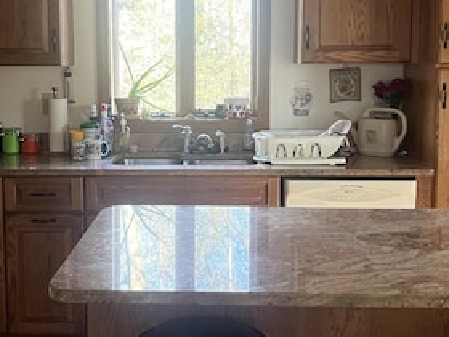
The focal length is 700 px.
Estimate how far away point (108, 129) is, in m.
3.729
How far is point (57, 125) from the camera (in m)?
3.746
